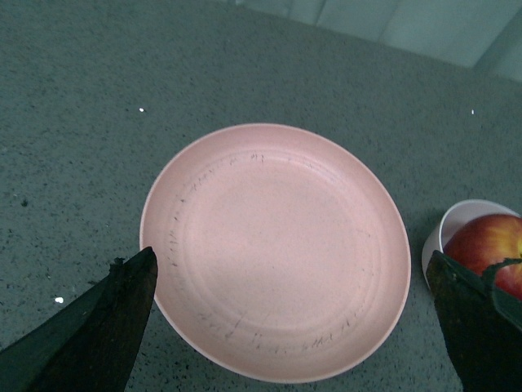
How much left-right adjustment before the fingers are lined up with the bowl located at (x=465, y=211)?
18 centimetres right
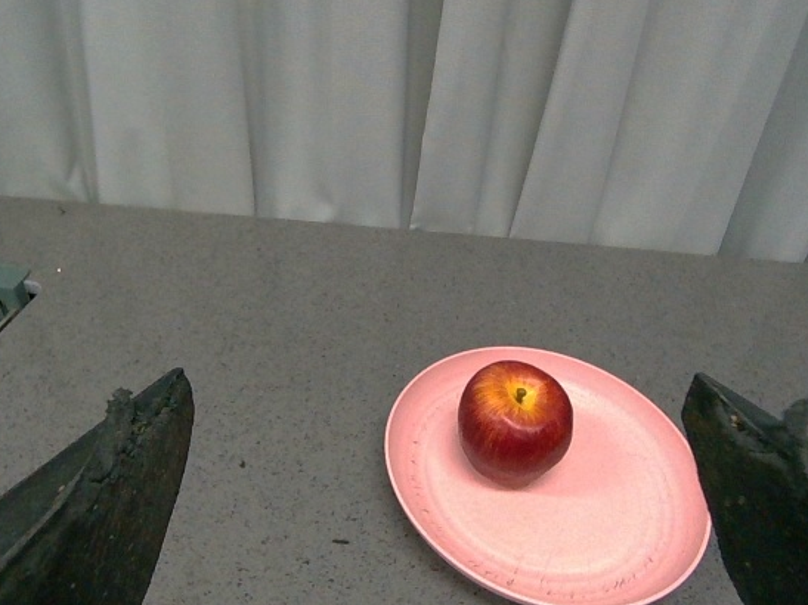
How much left-right adjustment before the fingers are lined up with the plate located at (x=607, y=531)?
14 centimetres right
